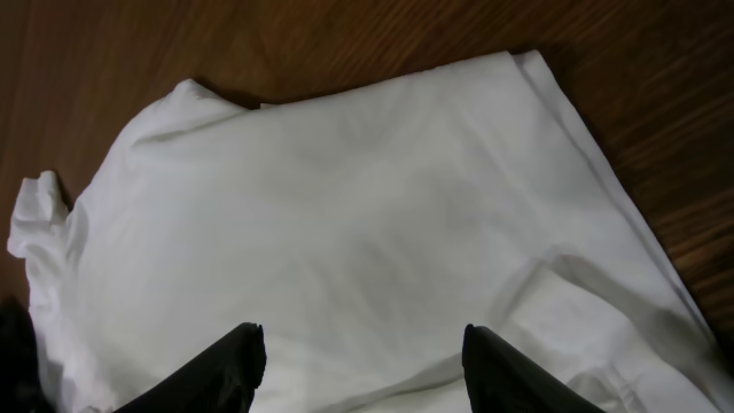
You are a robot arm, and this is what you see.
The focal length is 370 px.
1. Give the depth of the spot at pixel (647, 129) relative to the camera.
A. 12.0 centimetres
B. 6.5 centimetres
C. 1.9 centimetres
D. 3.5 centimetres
A. 12.0 centimetres
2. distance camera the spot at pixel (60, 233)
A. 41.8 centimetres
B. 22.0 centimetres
A. 41.8 centimetres
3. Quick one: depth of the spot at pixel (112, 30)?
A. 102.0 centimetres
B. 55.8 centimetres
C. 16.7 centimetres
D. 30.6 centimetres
D. 30.6 centimetres
